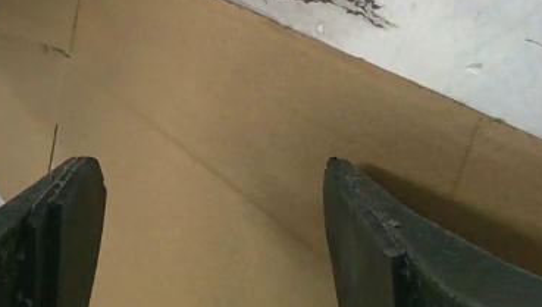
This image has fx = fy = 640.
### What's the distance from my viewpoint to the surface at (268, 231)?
175 millimetres.

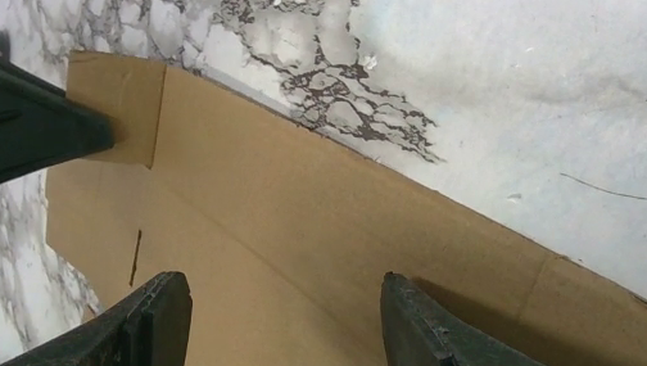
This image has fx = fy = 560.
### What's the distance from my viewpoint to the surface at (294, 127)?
186 millimetres.

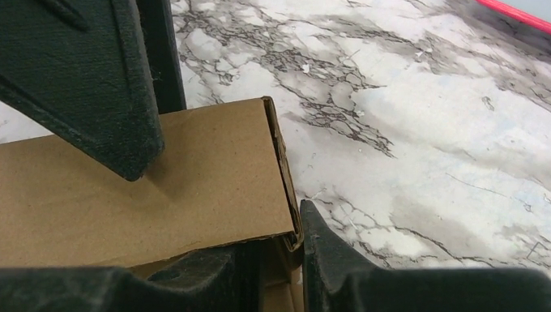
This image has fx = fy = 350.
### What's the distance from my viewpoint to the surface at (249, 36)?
279 millimetres.

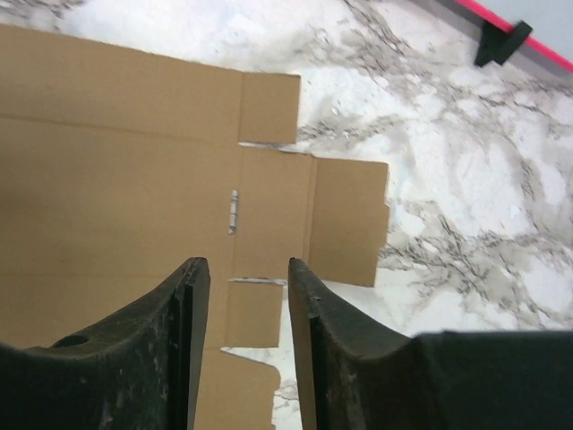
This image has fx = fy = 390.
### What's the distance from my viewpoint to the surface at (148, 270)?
243 millimetres.

